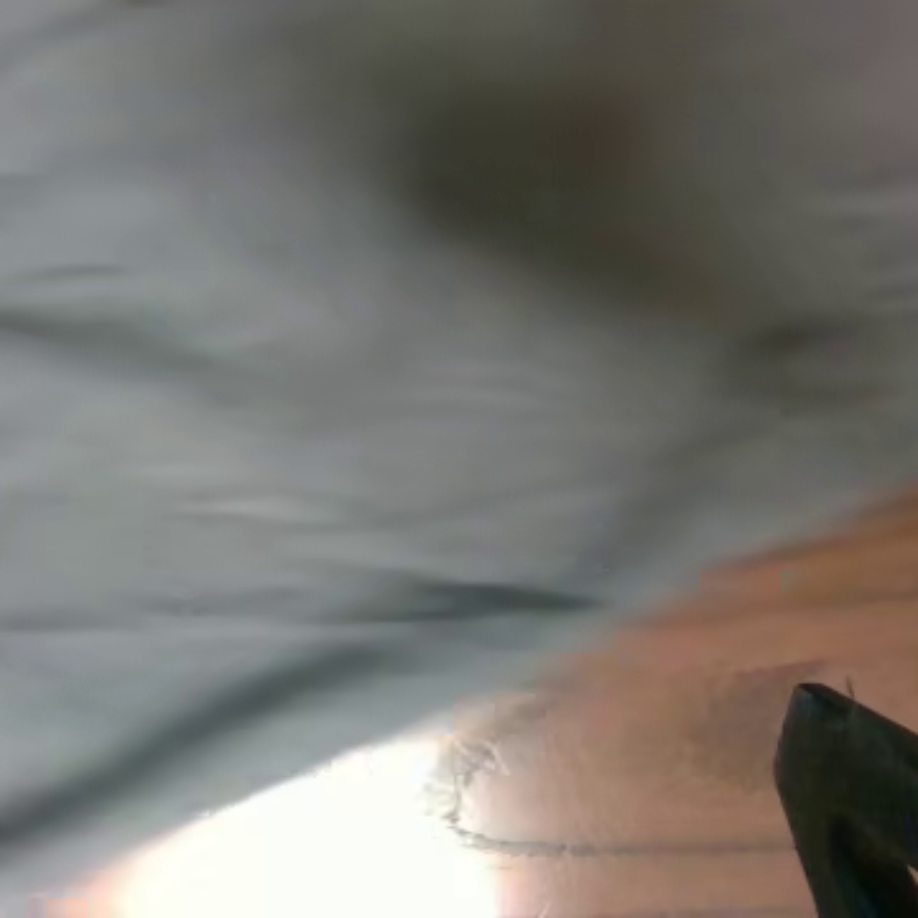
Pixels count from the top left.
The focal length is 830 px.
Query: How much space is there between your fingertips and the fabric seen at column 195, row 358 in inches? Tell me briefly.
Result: Right now, the fabric seen at column 195, row 358 is 7.1 inches from the gripper tips.
